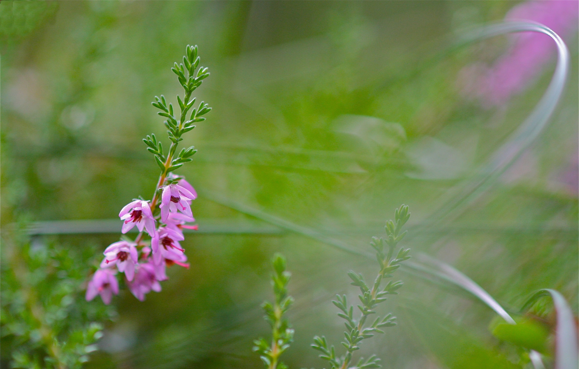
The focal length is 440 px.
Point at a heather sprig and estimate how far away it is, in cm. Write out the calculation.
Position in the image: (171, 196)
Opposite edges: (110, 302), (197, 48)
Size in the image = sqrt((197 - 110)^2 + (302 - 48)^2) = 268 px
Actual size: about 3.0 cm
Depth = focal length * actual size / size in the image = 440 * 3.0 / 268 = 4.9 cm
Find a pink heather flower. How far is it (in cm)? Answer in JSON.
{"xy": [144, 281], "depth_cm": 5.5}
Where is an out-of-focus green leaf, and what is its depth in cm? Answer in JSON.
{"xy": [524, 334], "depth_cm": 4.8}
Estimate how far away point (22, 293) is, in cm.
6.8
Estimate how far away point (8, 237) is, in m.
0.07
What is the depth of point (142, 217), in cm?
4.7
